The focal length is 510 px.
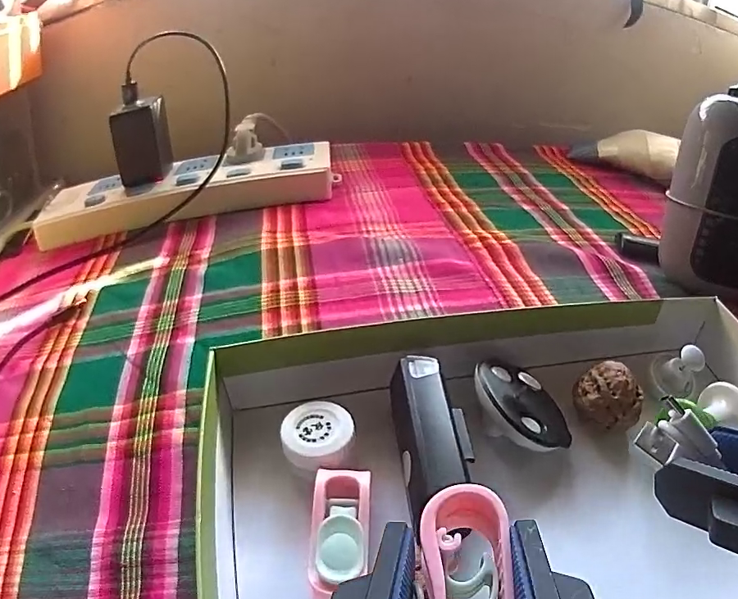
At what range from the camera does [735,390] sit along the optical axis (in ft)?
0.533

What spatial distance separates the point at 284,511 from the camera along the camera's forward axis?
0.542ft

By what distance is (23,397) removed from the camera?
221mm

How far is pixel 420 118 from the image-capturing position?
21.57 inches

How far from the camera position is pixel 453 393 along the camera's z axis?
207 mm

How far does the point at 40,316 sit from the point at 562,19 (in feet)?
1.859

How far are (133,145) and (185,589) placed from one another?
327mm

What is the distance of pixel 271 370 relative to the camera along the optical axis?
0.647ft

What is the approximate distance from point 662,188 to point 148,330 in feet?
1.515

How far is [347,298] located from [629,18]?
0.497m

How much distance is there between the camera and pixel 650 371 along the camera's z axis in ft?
0.651

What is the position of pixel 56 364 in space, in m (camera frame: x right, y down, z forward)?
(-0.174, 0.025, 0.240)

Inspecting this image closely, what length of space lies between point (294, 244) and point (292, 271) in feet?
0.092

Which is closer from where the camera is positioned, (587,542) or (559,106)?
(587,542)

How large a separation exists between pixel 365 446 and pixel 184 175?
28.9 centimetres

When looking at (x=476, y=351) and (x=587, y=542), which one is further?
(x=476, y=351)

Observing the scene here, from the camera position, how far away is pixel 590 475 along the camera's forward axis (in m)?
0.171

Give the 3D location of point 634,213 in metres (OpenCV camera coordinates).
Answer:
(0.216, -0.081, 0.381)

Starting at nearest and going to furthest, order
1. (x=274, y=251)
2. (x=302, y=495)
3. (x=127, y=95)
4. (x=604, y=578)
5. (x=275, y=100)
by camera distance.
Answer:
(x=604, y=578) < (x=302, y=495) < (x=274, y=251) < (x=127, y=95) < (x=275, y=100)

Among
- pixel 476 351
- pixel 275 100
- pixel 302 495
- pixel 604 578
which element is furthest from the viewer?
pixel 275 100

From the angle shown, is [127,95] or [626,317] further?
[127,95]

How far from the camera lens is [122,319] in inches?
10.60

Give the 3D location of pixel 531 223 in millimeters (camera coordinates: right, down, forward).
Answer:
(115, -58, 351)
